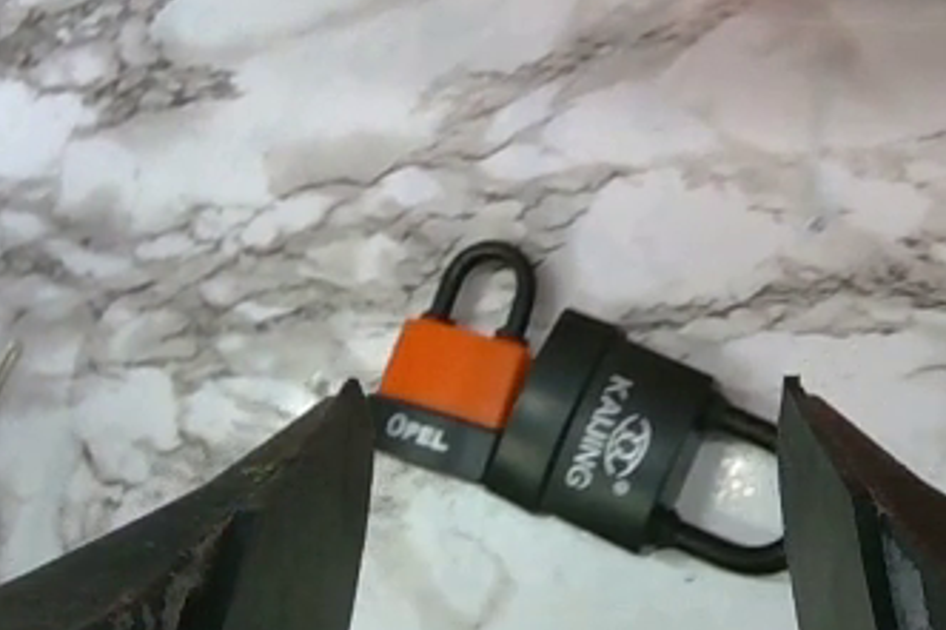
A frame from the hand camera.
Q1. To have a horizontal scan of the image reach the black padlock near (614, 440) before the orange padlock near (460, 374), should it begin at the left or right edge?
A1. Right.

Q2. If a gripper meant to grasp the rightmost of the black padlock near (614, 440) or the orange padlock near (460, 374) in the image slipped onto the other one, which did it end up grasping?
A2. The orange padlock.

